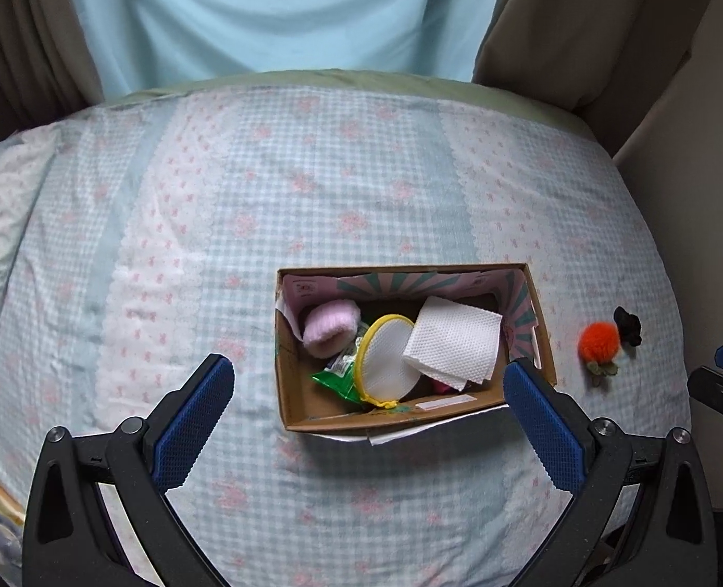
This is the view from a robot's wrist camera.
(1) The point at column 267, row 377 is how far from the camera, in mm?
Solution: 403 millimetres.
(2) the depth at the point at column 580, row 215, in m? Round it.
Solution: 0.55 metres.
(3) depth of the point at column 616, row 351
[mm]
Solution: 389 millimetres.
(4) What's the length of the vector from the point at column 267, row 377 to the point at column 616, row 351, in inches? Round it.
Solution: 21 inches.
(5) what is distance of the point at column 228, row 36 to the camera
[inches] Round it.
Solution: 26 inches.
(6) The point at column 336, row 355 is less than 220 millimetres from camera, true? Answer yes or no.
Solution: No.
